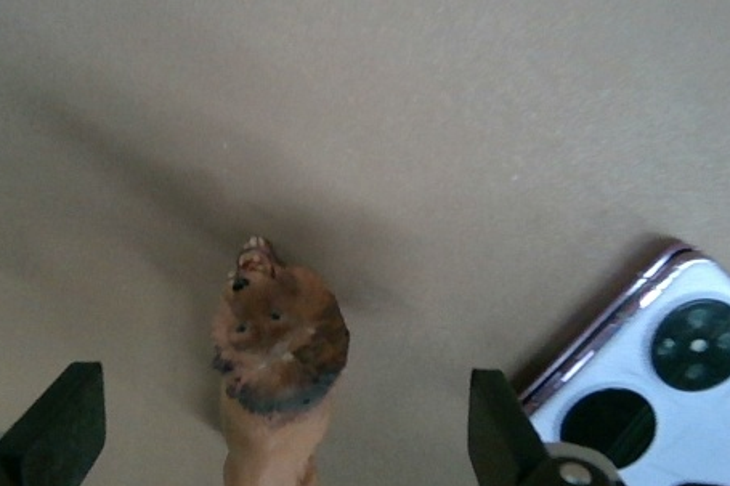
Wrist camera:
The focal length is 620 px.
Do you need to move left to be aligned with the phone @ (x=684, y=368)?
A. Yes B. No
B
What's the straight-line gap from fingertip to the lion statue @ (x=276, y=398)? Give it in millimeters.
15 millimeters.
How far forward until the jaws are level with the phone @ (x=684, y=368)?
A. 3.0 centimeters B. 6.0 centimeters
A
